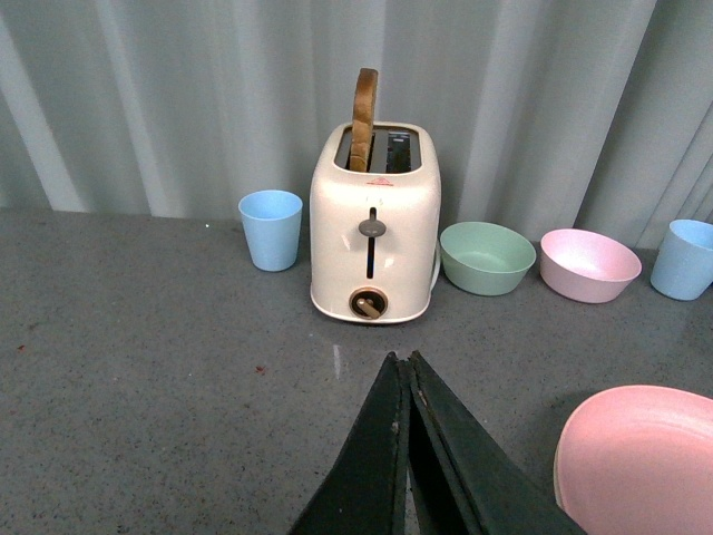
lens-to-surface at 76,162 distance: 26 inches
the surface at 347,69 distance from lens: 22 inches
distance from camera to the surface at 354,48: 21 inches
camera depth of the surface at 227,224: 27 inches
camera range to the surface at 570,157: 23 inches
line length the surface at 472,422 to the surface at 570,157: 23 inches
